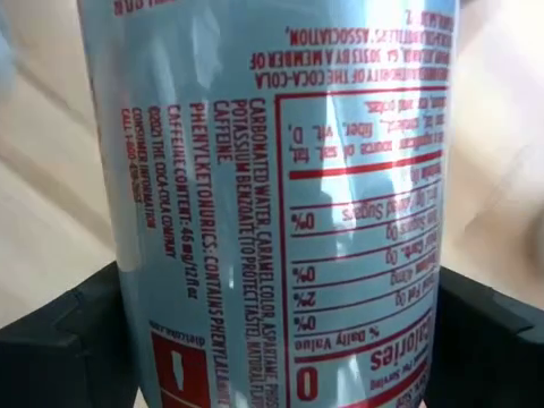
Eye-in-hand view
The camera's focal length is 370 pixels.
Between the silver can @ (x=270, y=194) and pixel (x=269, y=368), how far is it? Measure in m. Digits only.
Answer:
0.030
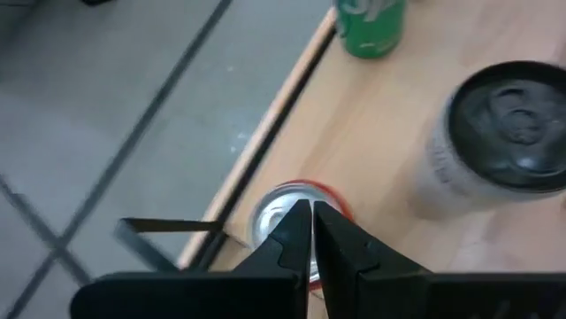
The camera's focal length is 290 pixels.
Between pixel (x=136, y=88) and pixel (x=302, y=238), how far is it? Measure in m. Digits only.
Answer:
1.759
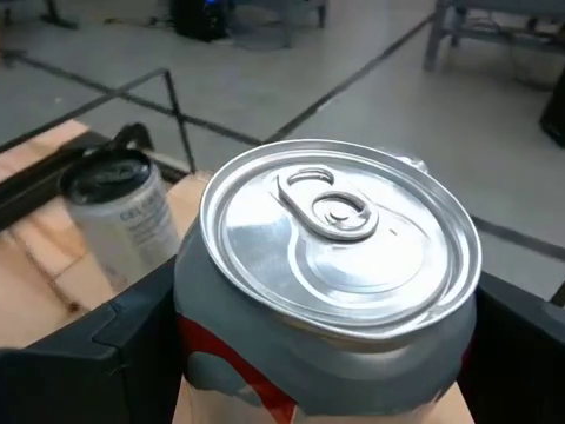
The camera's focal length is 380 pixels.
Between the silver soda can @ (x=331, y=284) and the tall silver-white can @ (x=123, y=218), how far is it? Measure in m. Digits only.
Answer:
0.179
